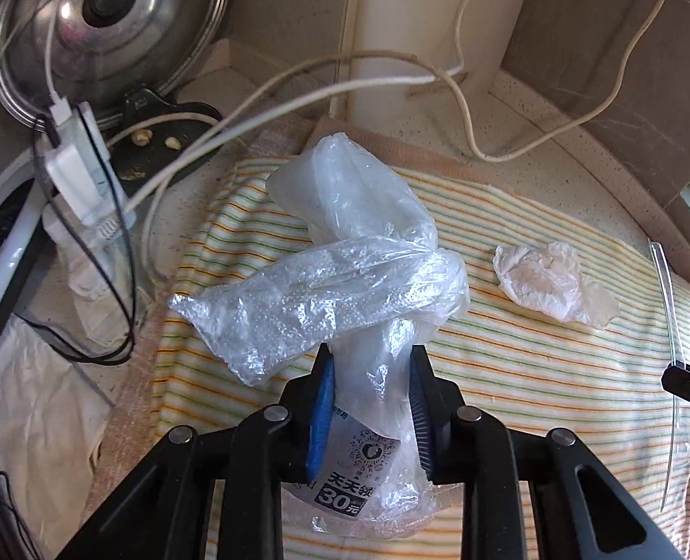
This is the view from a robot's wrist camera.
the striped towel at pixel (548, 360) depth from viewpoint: 7.4 inches
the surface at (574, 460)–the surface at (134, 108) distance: 16.1 inches
